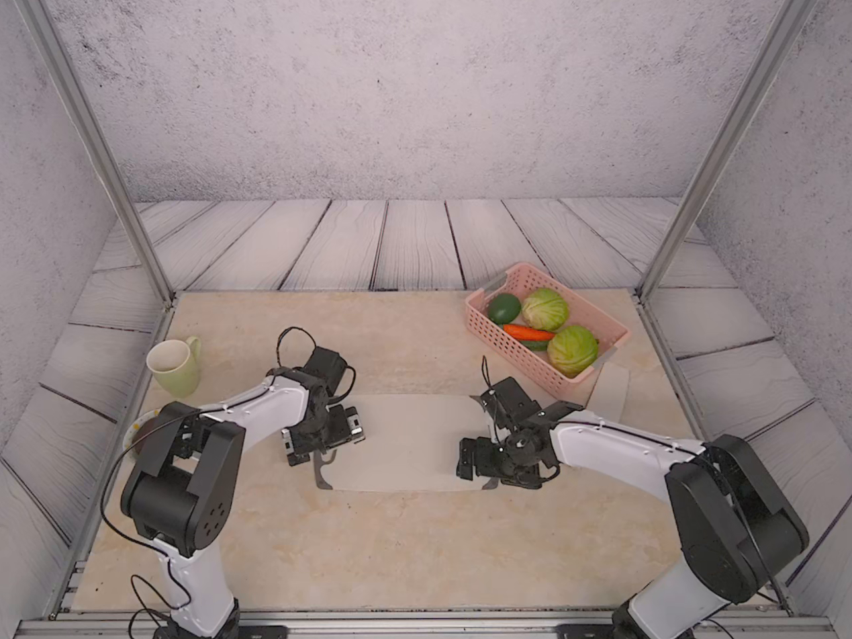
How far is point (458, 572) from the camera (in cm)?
82.6
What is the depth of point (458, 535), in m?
0.866
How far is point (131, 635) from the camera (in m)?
0.735
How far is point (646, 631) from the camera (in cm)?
62.6
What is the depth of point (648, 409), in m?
1.027
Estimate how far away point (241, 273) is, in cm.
123.0
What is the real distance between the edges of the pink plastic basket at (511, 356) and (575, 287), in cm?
23.2
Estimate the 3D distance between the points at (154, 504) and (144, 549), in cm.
5.8
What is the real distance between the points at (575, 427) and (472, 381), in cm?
44.5
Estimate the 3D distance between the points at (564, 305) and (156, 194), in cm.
91.1
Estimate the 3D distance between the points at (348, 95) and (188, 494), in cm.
73.3
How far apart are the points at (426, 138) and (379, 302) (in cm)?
40.2
